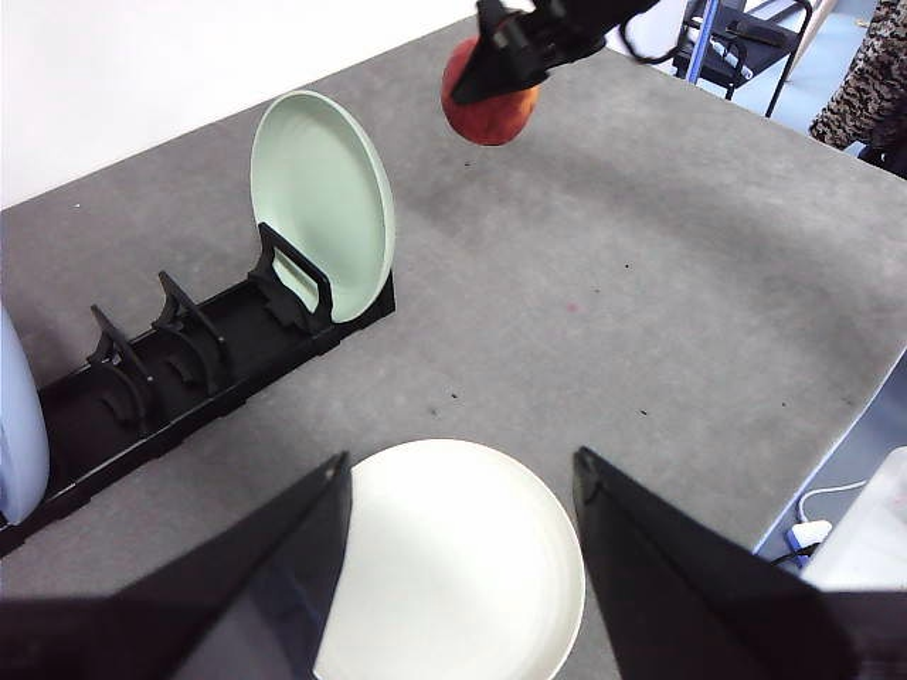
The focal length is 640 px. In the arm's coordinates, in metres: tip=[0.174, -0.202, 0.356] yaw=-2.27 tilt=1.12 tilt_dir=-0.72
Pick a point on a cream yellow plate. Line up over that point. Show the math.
Cream yellow plate: at (454, 558)
Where the gripper would land: below the image
Offset right in the image ~ 0.002 m
Offset up in the image ~ 0.138 m
Image right, in the arm's axes = (cos(yaw), sin(yaw)) = (cos(-2.27), sin(-2.27)) = (-0.644, -0.765)
Image up, in the arm's axes = (-sin(yaw), cos(yaw)) = (0.765, -0.644)
Move = offset right * image right + offset up * image up = 0.002 * (-0.644, -0.765) + 0.138 * (0.765, -0.644) = (0.104, -0.090) m
Goal = tip + move = (0.174, -0.202) + (0.104, -0.090) = (0.278, -0.292) m
Length of the move = sqrt(0.104**2 + (-0.090)**2) = 0.138 m
Lined up already (within 0.02 m)? 0.138 >= 0.02, so no
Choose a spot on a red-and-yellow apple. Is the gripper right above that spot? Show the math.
Red-and-yellow apple: at (489, 102)
Where the gripper would land: below the image
Offset right in the image ~ 0.027 m
Offset up in the image ~ 0.422 m
Image right, in the arm's axes = (cos(yaw), sin(yaw)) = (cos(-2.27), sin(-2.27)) = (-0.644, -0.765)
Image up, in the arm's axes = (-sin(yaw), cos(yaw)) = (0.765, -0.644)
Move = offset right * image right + offset up * image up = 0.027 * (-0.644, -0.765) + 0.422 * (0.765, -0.644) = (0.305, -0.292) m
Goal = tip + move = (0.174, -0.202) + (0.305, -0.292) = (0.479, -0.494) m
Length of the move = sqrt(0.305**2 + (-0.292)**2) = 0.422 m
Lined up (within 0.02 m)? 0.422 >= 0.02, so no
